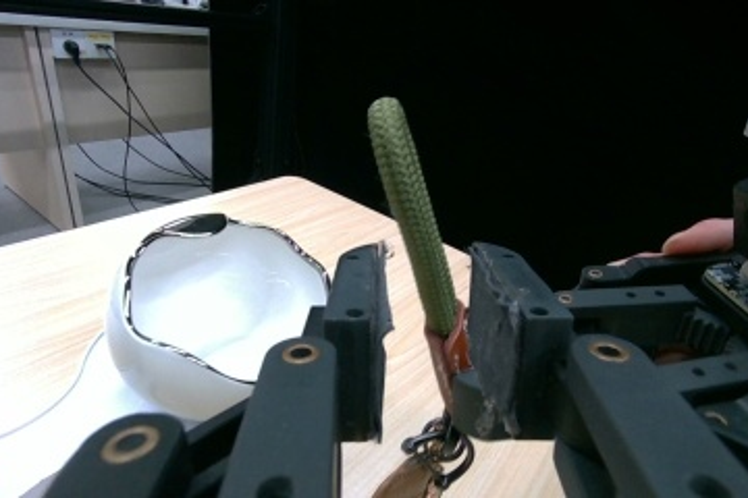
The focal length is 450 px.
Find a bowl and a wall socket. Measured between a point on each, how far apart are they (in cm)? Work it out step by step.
Bowl: pixel (221, 285), depth: about 32.7 cm
Wall socket: pixel (88, 40), depth: about 133.1 cm
Difference in the image plane: about 101.3 cm
Depth difference = 133.1 - 32.7 = 100.4 cm
Distance = sqrt(difference in the image plane^2 + depth difference^2) = sqrt(101.3^2 + 100.4^2) = 142.6 cm
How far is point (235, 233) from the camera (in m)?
0.31
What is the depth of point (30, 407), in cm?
28.3
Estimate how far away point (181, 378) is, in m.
0.23
